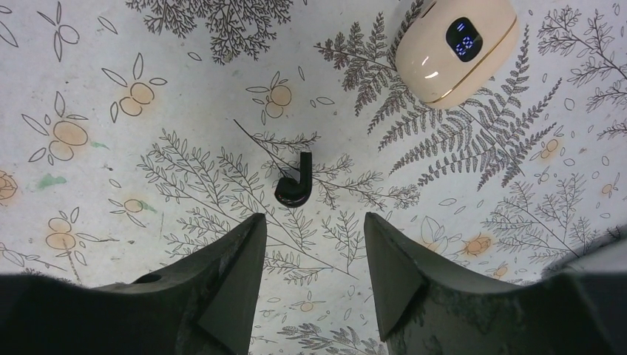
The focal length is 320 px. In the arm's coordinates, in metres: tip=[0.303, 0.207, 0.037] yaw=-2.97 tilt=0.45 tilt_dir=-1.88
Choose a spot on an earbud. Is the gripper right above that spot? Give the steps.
Earbud: pixel (293, 191)
Spot straight below the gripper: (304, 193)
Offset right in the picture ≈ -0.006 m
Offset up in the picture ≈ 0.001 m
Picture right, in the arm's axes = (cos(yaw), sin(yaw)) = (cos(-2.97), sin(-2.97)) = (-0.985, -0.171)
Picture up, in the arm's axes = (-sin(yaw), cos(yaw)) = (0.171, -0.985)
Move = offset right · picture right + offset up · picture up = -0.006 · (-0.985, -0.171) + 0.001 · (0.171, -0.985) = (0.006, 0.000) m
Target = tip + move = (0.303, 0.207) + (0.006, 0.000) = (0.309, 0.207) m
Length of the move = √(0.006² + 0.000²) = 0.006 m
Lined up (within 0.02 m)? 0.006 < 0.02, so yes
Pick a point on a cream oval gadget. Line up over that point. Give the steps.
Cream oval gadget: pixel (458, 42)
Spot straight below the gripper: (304, 193)
Offset right in the picture ≈ 0.065 m
Offset up in the picture ≈ 0.075 m
Picture right, in the arm's axes = (cos(yaw), sin(yaw)) = (cos(-2.97), sin(-2.97)) = (-0.985, -0.171)
Picture up, in the arm's axes = (-sin(yaw), cos(yaw)) = (0.171, -0.985)
Move = offset right · picture right + offset up · picture up = 0.065 · (-0.985, -0.171) + 0.075 · (0.171, -0.985) = (-0.051, -0.085) m
Target = tip + move = (0.303, 0.207) + (-0.051, -0.085) = (0.252, 0.122) m
Length of the move = √((-0.051)² + (-0.085)²) = 0.099 m
Lined up to begin with (within 0.02 m)? 0.099 ≥ 0.02, so no
